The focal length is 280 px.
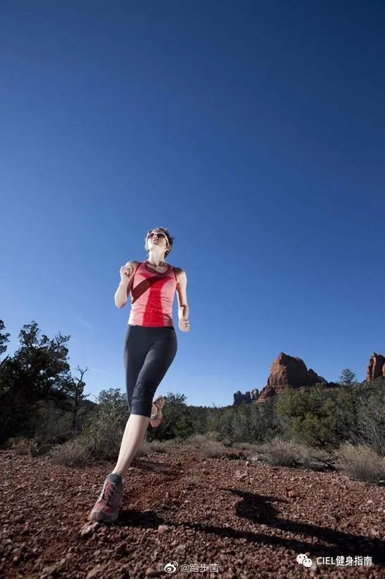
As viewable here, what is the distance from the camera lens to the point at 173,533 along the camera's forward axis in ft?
6.17

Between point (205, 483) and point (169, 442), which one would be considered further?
point (169, 442)

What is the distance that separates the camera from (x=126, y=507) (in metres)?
2.35

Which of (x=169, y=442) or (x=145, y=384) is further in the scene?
(x=169, y=442)

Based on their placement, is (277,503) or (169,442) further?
(169,442)

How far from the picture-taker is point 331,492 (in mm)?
3246

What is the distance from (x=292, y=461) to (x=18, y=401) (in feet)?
55.9

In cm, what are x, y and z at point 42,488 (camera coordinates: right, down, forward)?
(-153, 202, 286)

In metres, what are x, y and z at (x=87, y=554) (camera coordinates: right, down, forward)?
(-0.60, 1.52, 1.61)

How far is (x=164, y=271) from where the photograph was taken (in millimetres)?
3336

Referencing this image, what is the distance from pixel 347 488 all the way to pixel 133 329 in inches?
131

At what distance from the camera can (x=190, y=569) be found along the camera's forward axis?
4.95 feet

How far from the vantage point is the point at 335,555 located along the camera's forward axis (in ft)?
5.63

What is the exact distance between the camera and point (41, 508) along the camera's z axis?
2.29m

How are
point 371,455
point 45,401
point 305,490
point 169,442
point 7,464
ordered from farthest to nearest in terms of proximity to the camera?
1. point 45,401
2. point 169,442
3. point 371,455
4. point 7,464
5. point 305,490

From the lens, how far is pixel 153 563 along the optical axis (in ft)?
5.06

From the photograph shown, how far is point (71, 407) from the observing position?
2062cm

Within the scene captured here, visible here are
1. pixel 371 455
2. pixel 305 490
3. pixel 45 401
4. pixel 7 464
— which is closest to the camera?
pixel 305 490

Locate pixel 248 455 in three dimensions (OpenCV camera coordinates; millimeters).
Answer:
(1533, 4561, 7699)

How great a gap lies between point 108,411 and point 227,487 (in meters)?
11.4

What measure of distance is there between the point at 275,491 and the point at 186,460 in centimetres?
291

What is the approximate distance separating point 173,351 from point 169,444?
10.0 m

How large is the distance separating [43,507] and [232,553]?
1.62 metres
